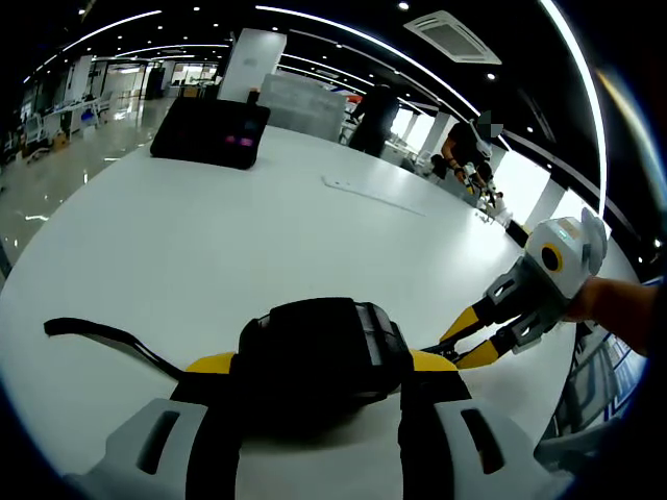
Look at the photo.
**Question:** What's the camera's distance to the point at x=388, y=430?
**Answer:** Roughly 0.124 m.

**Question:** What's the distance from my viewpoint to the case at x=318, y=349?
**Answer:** 0.078 m or so.

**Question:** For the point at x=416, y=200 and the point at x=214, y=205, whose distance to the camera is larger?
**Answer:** The point at x=416, y=200 is more distant.

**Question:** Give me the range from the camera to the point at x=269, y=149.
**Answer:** Somewhere near 0.542 m.

